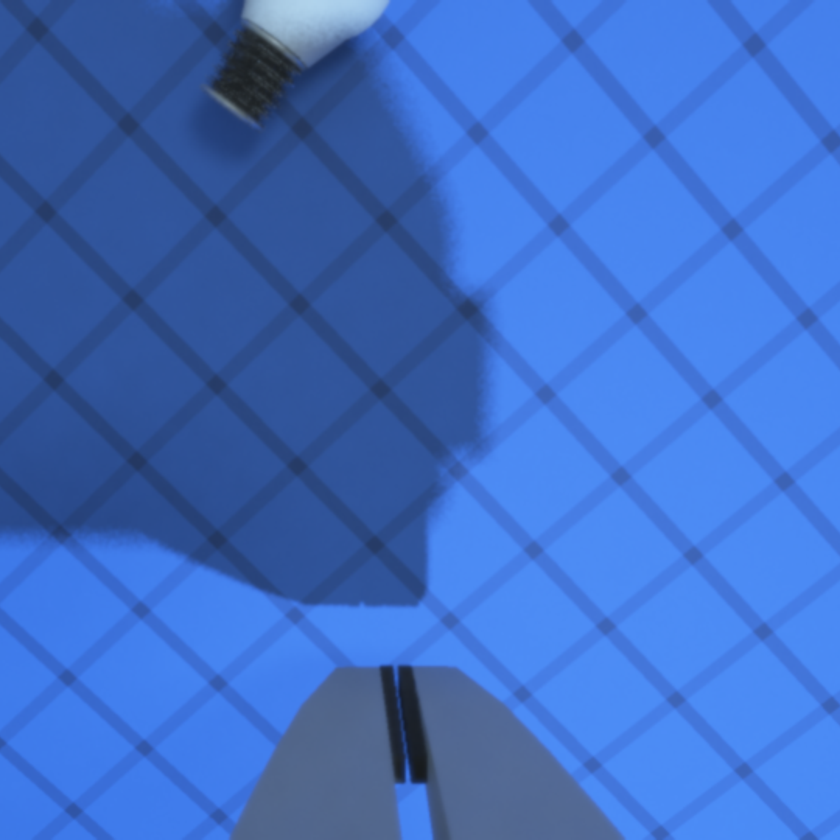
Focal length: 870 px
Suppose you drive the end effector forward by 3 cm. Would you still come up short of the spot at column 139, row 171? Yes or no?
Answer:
No.
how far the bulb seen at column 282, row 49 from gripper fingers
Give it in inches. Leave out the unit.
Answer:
3.9
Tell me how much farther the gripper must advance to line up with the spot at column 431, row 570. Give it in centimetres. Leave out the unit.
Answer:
1.8
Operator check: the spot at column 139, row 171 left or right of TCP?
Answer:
left
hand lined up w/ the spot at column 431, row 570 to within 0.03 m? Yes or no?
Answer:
Yes.
